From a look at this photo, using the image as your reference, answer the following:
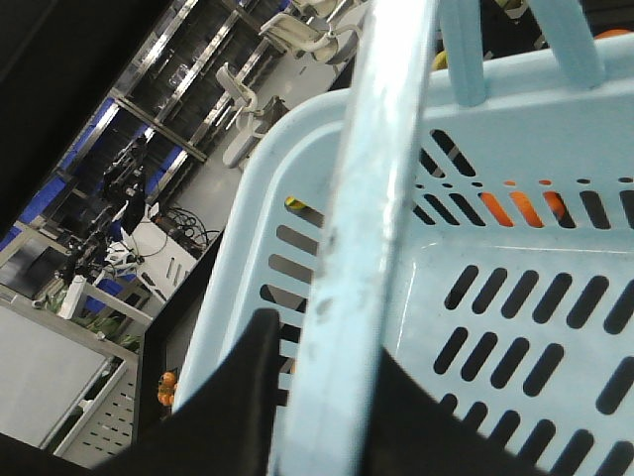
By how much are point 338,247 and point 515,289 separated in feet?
0.829

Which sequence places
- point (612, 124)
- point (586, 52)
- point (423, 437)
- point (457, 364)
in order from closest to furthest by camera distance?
point (423, 437) → point (586, 52) → point (612, 124) → point (457, 364)

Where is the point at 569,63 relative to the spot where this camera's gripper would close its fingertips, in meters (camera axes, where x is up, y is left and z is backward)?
(0.081, -0.088, -0.046)

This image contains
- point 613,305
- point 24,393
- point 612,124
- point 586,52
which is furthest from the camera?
point 24,393

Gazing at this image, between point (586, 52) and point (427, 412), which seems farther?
point (586, 52)

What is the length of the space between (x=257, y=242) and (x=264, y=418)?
0.571 feet

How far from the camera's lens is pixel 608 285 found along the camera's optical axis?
0.878ft

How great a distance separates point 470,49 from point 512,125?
0.045 m

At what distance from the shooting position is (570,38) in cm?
15.7

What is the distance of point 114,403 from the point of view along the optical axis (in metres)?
1.475

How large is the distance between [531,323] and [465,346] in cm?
4.2

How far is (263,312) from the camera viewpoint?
11.2 centimetres

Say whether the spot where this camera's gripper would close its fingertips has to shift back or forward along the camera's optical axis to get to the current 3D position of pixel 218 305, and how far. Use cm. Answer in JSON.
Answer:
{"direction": "forward", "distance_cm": 11.8}

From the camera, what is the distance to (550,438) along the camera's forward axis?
10.22 inches

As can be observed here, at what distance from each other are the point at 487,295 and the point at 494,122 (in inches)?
5.51

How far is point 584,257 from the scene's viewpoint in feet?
0.917

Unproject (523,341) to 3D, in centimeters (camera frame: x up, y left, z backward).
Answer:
(-7.2, -12.4, -28.6)

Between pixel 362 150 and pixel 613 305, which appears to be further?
pixel 613 305

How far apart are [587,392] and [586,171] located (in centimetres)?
11.9

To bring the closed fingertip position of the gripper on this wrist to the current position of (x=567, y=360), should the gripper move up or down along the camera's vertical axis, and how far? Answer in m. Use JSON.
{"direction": "down", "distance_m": 0.048}

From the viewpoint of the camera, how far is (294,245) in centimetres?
29.7

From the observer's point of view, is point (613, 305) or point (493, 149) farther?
point (613, 305)

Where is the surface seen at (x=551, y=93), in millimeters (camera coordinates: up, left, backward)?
(45, -90, -184)

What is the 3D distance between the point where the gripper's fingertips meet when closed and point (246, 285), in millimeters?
126

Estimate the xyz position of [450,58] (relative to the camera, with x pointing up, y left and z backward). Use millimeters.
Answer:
(58, -52, -181)

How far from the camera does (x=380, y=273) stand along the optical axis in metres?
0.077

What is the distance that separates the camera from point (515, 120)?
0.656ft
